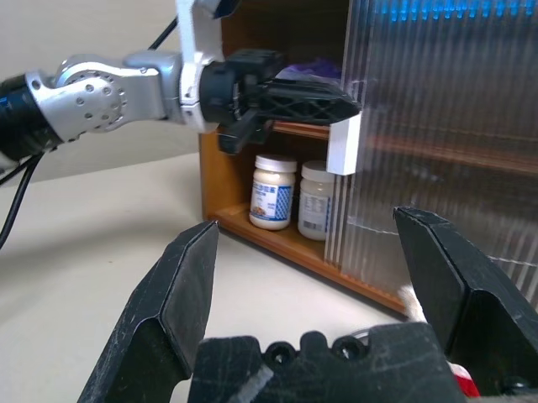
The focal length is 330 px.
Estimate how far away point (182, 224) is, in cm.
50.0
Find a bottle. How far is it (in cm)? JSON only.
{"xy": [273, 184], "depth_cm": 41.5}
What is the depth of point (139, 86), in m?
0.255
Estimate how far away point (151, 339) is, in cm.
6.6
